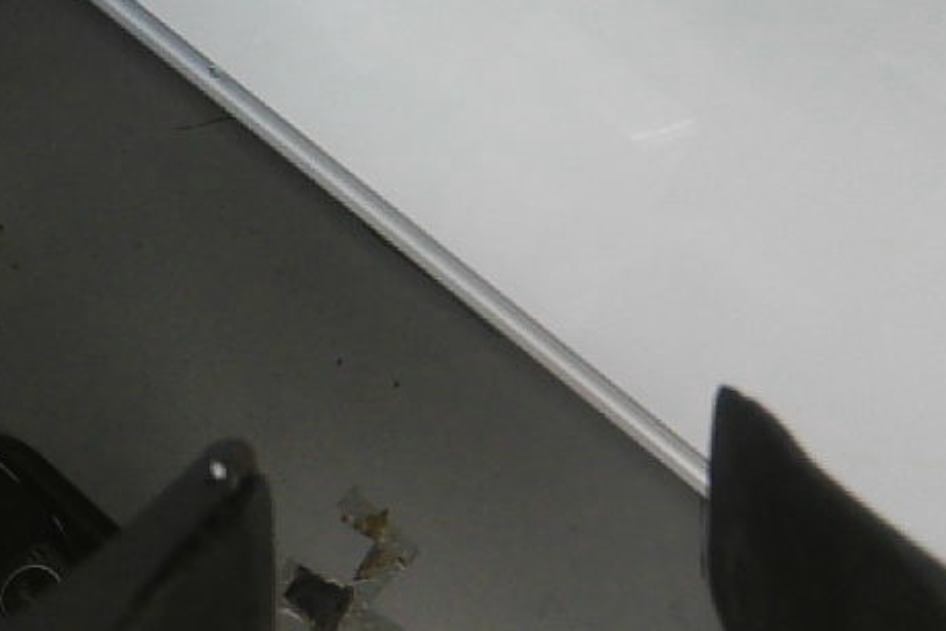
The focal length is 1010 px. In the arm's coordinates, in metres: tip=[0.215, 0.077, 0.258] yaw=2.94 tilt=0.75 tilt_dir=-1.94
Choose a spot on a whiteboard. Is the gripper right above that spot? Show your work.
Whiteboard: pixel (733, 68)
Where the gripper would land: (346, 624)
Gap right in the picture ≈ 0.114 m
Gap up in the picture ≈ 0.170 m
Picture right, in the arm's axes = (cos(yaw), sin(yaw)) = (cos(2.94), sin(2.94)) = (-0.980, 0.200)
Picture up, in the arm's axes = (-sin(yaw), cos(yaw)) = (-0.200, -0.980)
Move = gap right × picture right + gap up × picture up = 0.114 × (-0.980, 0.200) + 0.170 × (-0.200, -0.980) = (-0.146, -0.144) m
New position = tip + move = (0.215, 0.077) + (-0.146, -0.144) = (0.069, -0.067) m
Distance to move = √((-0.146)² + (-0.144)²) = 0.205 m
Lined up (within 0.02 m)? 0.205 ≥ 0.02, so no
